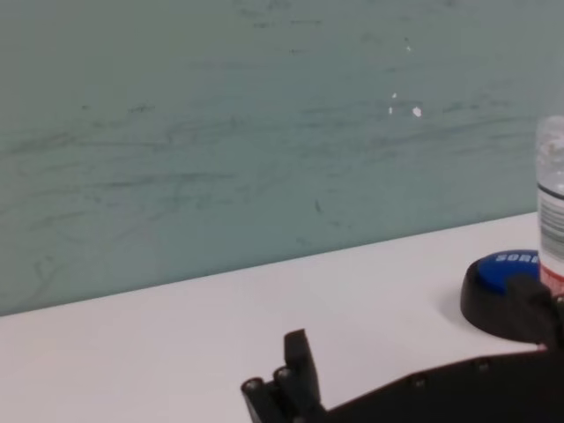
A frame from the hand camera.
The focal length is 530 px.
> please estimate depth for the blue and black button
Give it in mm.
It's about 350 mm away.
